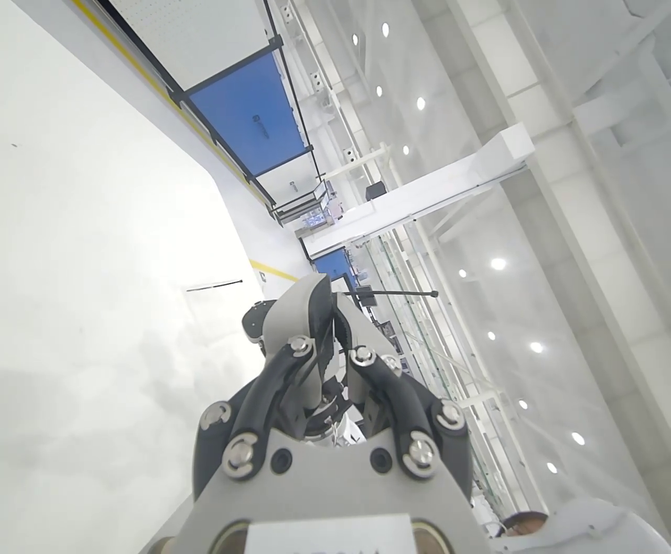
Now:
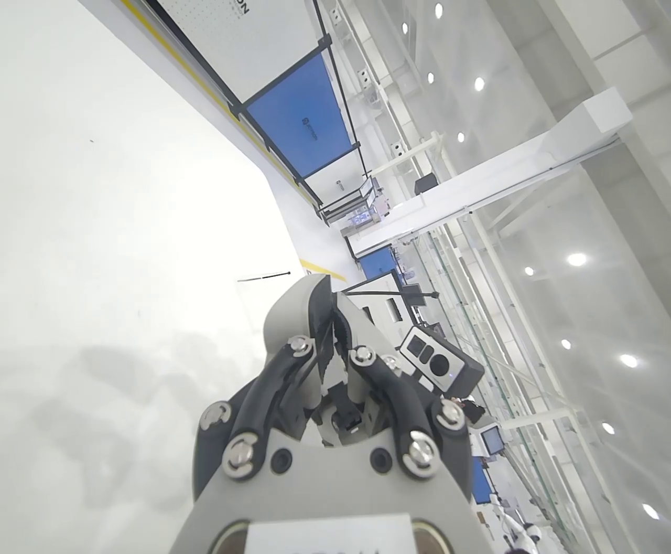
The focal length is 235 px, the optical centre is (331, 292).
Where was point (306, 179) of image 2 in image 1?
[257, 178]
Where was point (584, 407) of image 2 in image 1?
[505, 389]
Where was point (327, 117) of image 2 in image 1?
[280, 118]
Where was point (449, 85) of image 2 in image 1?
[395, 100]
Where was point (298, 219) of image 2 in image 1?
[249, 219]
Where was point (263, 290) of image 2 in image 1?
[215, 299]
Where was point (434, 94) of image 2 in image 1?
[383, 107]
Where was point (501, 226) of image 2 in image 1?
[440, 233]
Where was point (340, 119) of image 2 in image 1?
[292, 119]
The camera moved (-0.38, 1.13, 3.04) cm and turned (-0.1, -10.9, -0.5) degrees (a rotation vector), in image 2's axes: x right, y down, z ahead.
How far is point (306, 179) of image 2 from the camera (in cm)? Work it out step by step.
Same point in image 1: (257, 178)
Lens distortion: small
Corrected for the turn = (257, 178) rotated by (0.1, 10.9, 0.5) degrees = (305, 182)
Disparity in y = 182 - 179 = 3 px, too small to triangulate
Depth: about 323.0 cm
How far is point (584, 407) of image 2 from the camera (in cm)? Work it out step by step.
Same point in image 1: (505, 389)
Lens distortion: too large to triangulate
Depth: about 351.5 cm
